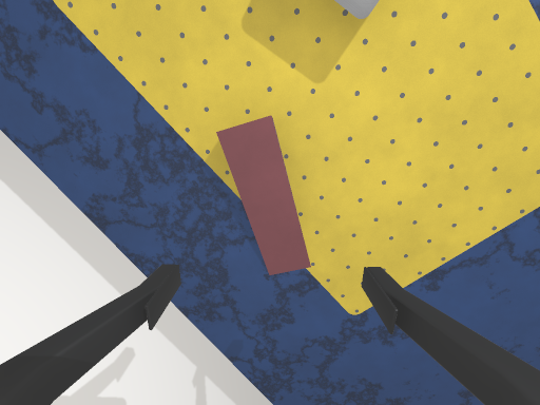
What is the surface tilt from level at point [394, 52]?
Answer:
around 0°
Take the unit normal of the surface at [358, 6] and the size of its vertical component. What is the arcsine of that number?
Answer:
around 0°
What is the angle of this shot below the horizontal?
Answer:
around 73°
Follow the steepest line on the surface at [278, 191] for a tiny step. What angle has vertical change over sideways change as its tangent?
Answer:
around 8°
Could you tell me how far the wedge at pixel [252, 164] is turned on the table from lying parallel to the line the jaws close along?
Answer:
around 74°
